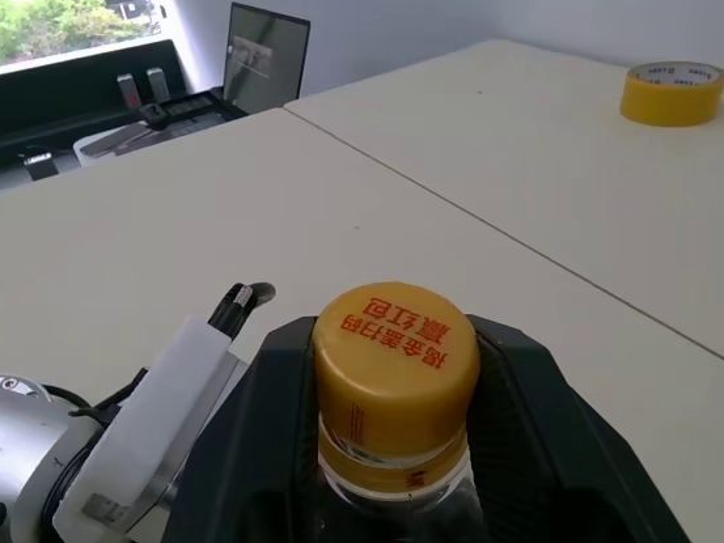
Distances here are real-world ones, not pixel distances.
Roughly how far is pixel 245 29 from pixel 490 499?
0.959m

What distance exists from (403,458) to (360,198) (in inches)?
15.09

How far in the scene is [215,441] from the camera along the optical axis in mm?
63

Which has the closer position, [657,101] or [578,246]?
[578,246]

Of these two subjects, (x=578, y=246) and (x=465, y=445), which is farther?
(x=578, y=246)

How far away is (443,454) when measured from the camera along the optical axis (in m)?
0.084

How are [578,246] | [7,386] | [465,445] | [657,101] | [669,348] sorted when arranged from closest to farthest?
[465,445]
[7,386]
[669,348]
[578,246]
[657,101]

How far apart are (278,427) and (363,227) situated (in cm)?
35.7

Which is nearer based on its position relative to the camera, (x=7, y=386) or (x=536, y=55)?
(x=7, y=386)

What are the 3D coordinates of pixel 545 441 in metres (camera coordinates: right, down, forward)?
(0.022, 0.021, 0.064)

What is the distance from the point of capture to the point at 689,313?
0.311 meters

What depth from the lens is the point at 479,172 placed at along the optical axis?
47.2 cm

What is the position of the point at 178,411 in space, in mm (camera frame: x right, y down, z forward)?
(-43, 33, 119)

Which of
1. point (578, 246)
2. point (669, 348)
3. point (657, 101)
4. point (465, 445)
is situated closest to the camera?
point (465, 445)

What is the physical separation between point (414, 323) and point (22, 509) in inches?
5.86

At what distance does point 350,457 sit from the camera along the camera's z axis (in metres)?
0.084

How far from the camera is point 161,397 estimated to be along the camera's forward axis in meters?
0.121

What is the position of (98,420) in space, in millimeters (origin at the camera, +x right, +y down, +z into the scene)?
(-96, 55, 183)

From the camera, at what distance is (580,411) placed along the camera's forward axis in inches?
2.67

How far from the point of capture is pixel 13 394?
0.189 meters

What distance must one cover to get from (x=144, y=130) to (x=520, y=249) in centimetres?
81.6

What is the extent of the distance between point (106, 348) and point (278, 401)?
30.6cm

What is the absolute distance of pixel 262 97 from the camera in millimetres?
888
